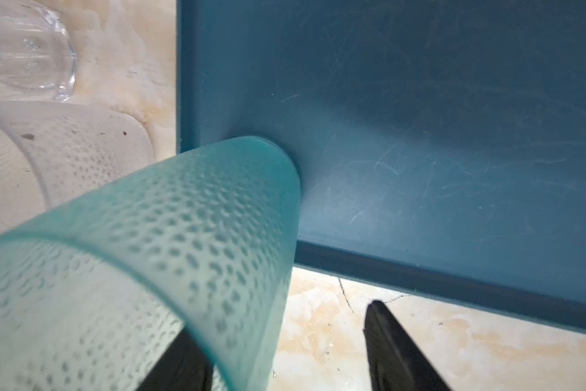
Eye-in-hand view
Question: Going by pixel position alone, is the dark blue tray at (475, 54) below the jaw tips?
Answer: no

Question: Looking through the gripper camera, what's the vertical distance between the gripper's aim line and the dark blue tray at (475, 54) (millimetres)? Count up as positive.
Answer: 64

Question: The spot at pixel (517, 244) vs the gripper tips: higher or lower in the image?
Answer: higher

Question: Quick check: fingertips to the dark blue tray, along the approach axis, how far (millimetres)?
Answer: 81

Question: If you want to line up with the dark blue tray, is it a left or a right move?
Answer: right

